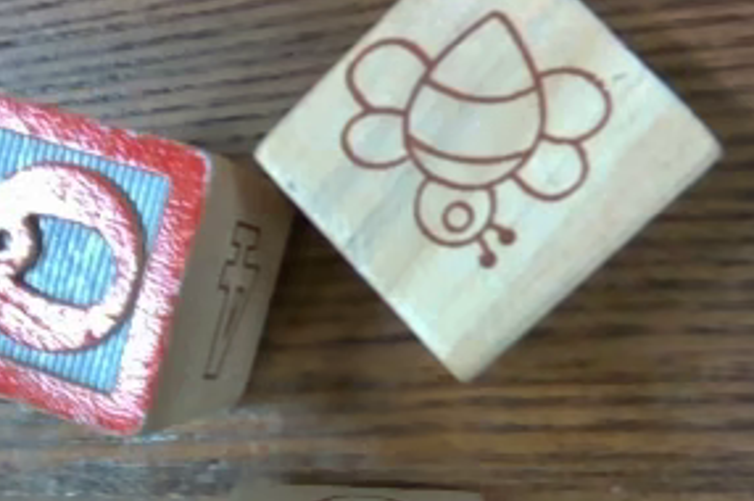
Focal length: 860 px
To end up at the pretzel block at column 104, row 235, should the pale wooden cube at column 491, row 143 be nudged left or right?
left
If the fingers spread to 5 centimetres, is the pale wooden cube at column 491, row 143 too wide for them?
no
